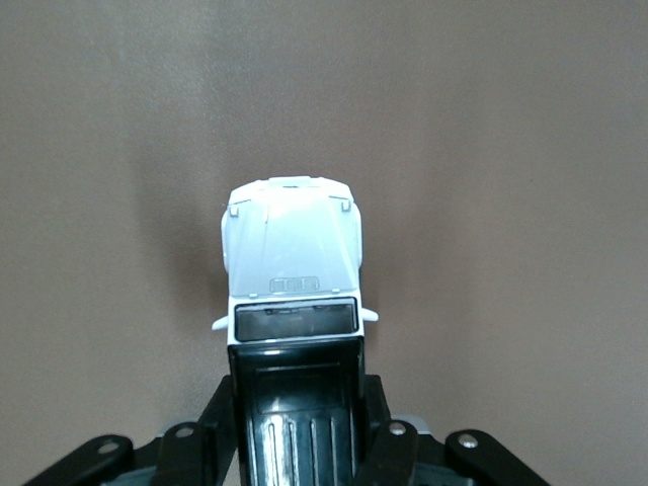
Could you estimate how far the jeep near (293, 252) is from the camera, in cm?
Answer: approx. 13.9 cm
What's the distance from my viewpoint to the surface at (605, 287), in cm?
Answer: approx. 19.2 cm
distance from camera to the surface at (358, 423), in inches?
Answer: approx. 5.3 in
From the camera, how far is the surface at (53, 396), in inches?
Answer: approx. 6.6 in
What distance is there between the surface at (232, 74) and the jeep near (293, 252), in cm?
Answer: approx. 7.8 cm
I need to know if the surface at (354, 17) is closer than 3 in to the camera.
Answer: nope
